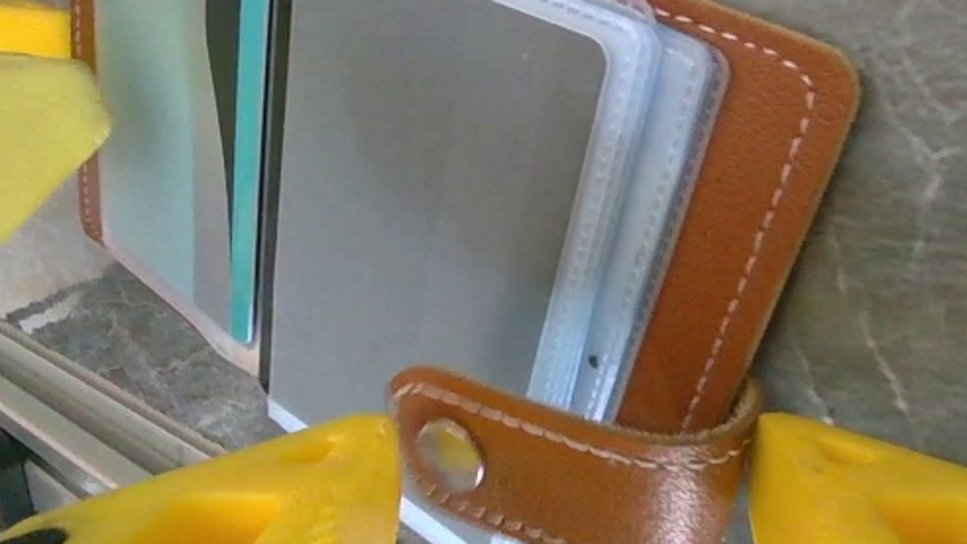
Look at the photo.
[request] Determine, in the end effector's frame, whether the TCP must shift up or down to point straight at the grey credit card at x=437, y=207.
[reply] up
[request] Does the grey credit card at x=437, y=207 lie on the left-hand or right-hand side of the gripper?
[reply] left
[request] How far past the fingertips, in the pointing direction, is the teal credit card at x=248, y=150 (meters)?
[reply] 0.048
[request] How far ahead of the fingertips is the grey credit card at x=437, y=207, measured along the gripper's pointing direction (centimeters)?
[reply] 2.4
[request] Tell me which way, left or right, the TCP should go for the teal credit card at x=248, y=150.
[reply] left
